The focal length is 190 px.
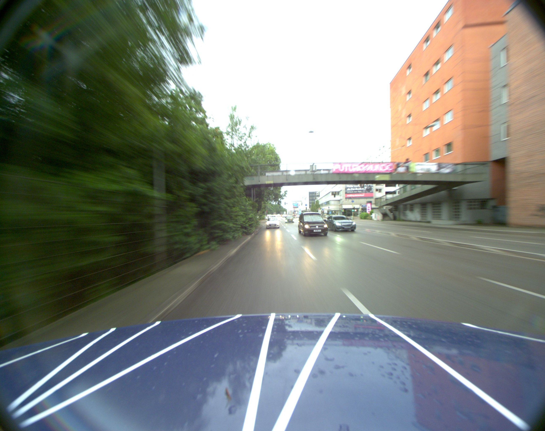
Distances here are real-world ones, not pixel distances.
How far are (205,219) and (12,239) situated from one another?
6.12 meters

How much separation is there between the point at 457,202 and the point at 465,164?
7.18 metres

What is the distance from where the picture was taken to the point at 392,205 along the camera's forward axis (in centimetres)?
3911

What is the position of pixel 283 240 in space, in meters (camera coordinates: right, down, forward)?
(0.64, 1.54, 12.85)

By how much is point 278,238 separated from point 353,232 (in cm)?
692

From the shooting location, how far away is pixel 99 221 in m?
3.32

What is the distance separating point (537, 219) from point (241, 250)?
2349cm

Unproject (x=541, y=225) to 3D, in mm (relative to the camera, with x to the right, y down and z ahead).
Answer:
(21151, 613, 15098)

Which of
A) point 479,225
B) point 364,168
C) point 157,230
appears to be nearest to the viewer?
point 157,230

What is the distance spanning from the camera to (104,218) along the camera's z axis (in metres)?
3.42

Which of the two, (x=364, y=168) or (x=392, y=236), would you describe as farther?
(x=364, y=168)

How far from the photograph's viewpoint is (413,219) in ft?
107

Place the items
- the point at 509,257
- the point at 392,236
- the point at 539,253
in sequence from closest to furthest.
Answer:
the point at 509,257, the point at 539,253, the point at 392,236

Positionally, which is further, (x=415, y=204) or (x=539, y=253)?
(x=415, y=204)

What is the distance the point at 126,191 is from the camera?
13.0ft

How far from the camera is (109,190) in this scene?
4.14 meters

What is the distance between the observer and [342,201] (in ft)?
246

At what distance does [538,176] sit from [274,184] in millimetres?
21131

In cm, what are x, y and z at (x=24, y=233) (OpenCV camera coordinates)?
(-337, 22, 259)

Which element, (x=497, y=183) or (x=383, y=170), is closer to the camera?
(x=383, y=170)

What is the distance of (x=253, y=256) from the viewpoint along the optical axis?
814 cm

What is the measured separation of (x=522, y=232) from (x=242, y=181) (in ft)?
68.6

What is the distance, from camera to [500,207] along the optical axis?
21.2m
